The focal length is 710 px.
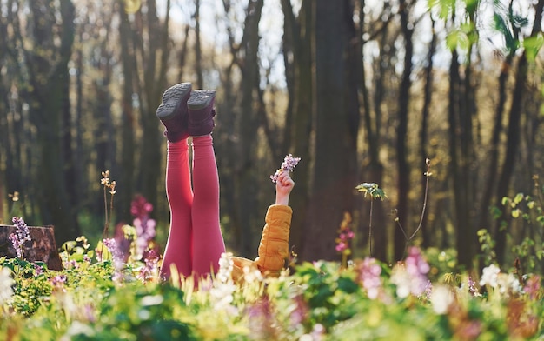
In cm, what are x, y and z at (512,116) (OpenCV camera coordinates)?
(450, -102, 1328)

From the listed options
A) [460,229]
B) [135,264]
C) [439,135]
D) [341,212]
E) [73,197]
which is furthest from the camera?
[439,135]

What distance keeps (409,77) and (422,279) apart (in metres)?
12.5

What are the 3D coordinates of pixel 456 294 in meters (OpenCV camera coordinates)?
(1.12, 0.75, 4.31)

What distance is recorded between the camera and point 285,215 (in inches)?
212

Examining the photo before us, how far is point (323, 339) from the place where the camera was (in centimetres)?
290

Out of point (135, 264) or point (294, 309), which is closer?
point (294, 309)

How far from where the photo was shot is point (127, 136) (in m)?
17.1

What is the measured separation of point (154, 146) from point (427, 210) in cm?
655

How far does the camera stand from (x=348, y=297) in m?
3.24

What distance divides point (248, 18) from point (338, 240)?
41.4ft

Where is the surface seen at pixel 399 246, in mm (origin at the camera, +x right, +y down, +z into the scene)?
(2480, 1481, 13820)

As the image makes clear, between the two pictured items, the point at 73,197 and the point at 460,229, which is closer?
the point at 460,229

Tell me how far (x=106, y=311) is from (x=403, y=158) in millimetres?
12316

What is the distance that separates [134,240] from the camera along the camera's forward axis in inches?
289

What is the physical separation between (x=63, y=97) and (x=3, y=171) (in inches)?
326

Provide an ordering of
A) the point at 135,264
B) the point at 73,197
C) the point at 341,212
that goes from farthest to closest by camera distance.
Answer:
the point at 73,197 > the point at 341,212 > the point at 135,264

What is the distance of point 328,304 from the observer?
11.0ft

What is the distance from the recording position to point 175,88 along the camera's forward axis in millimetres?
5656

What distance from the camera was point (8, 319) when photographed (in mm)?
3531

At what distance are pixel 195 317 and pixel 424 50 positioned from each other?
66.4ft

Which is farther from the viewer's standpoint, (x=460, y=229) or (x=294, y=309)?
(x=460, y=229)

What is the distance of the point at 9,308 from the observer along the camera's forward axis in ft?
13.9
